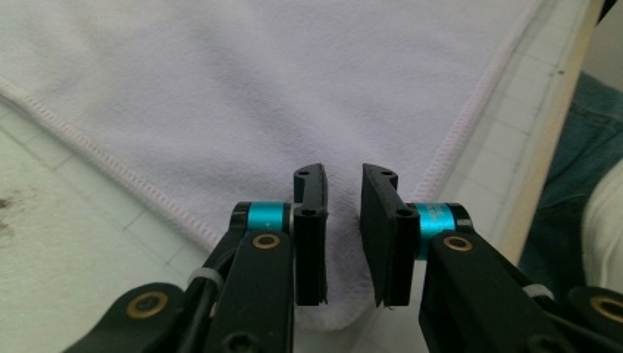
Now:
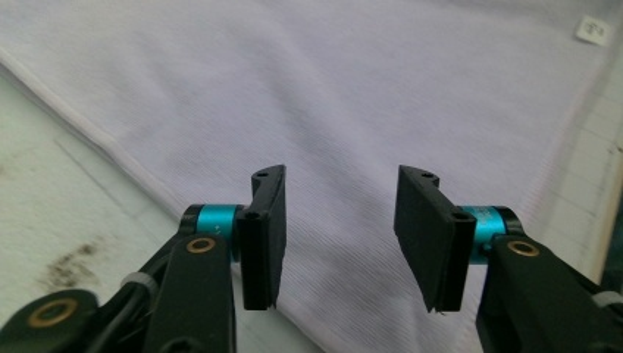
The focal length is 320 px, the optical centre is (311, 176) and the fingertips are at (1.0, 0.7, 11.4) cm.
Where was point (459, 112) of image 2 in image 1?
[395, 44]
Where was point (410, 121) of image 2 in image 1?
[344, 55]
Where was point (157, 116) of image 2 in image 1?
[78, 69]
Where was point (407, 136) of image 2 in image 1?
[339, 70]
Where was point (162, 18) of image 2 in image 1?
out of view
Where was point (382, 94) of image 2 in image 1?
[316, 32]
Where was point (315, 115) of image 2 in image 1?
[244, 56]
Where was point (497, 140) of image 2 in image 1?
[433, 69]
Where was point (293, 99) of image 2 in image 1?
[221, 42]
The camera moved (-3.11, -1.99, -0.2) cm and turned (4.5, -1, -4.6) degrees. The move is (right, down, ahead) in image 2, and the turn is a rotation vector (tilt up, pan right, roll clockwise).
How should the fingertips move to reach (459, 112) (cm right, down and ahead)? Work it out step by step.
Same point in image 1: (395, 44)
Lens distortion: small
With the camera's turn undone = (395, 44) rotated by (-4.5, 1, 4.6) degrees = (408, 79)
Parallax in x = 408 - 459 = -51 px
Pixels from centre = 408 - 311 = 97 px
Depth = (focal length · move right - pixels from centre · move ahead) / parallax = (320 · (-3.11) - 97 · (-0.2)) / (-51) = (-995.2 - (-19.4)) / (-51) = -975.8 / (-51) = 19.1 cm
Right of the camera = (x - centre x) · depth / focal length = (459 - 311) · 19.1 / 320 = 8.8 cm
Down from the camera = (y - centre y) · depth / focal length = (112 - 176) · 19.1 / 320 = -3.8 cm
From the fingertips = (right, down, depth) - fingertips = (8.8, -3.8, 19.1) - (1.0, 0.7, 11.4) = (7.8, -4.5, 7.7) cm
Between the fingers? no
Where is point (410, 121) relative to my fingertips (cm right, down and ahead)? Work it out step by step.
Same point in image 1: (344, 55)
Lens distortion: small
With the camera's turn undone = (344, 55) rotated by (-4.5, 1, 4.6) degrees = (357, 86)
Parallax in x = 357 - 410 = -53 px
Pixels from centre = 357 - 311 = 46 px
Depth = (focal length · move right - pixels from centre · move ahead) / parallax = (320 · (-3.11) - 46 · (-0.2)) / (-53) = (-995.2 - (-9.2)) / (-53) = -986 / (-53) = 18.6 cm
Right of the camera = (x - centre x) · depth / focal length = (410 - 311) · 18.6 / 320 = 5.8 cm
Down from the camera = (y - centre y) · depth / focal length = (121 - 176) · 18.6 / 320 = -3.2 cm
From the fingertips = (right, down, depth) - fingertips = (5.8, -3.2, 18.6) - (1.0, 0.7, 11.4) = (4.8, -3.9, 7.2) cm
Between the fingers? no
